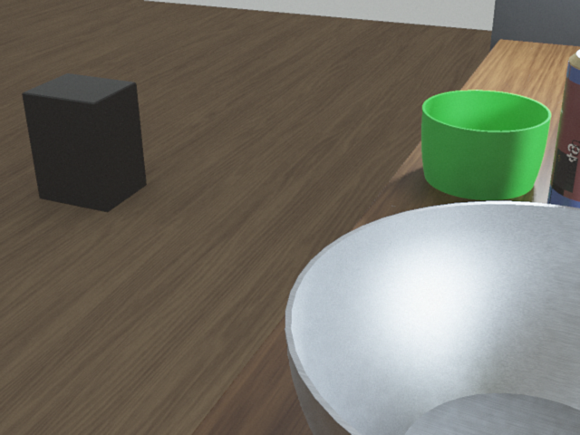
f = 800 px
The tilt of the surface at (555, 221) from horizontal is 86 degrees.
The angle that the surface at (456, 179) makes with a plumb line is 9 degrees.
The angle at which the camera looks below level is 27 degrees.
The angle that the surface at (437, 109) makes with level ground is 89 degrees.
